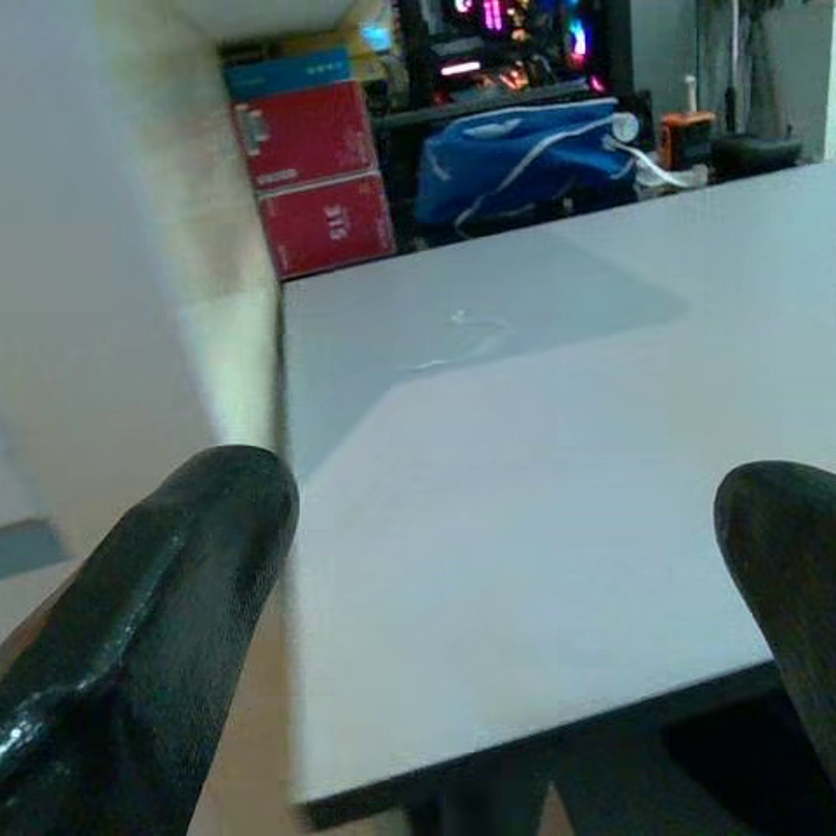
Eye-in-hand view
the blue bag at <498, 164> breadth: 13.4 cm.
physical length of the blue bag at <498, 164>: 26.8 cm.
